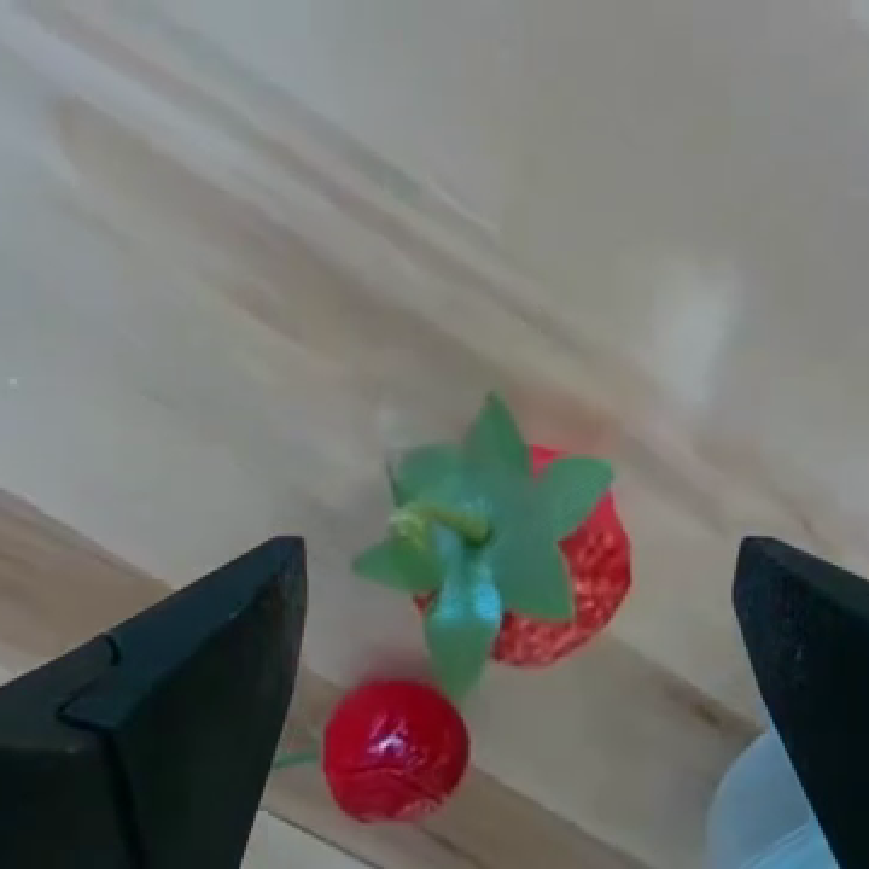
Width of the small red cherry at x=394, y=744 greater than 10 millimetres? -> yes
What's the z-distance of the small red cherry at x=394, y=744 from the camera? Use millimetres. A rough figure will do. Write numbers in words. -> one hundred thirty-seven millimetres
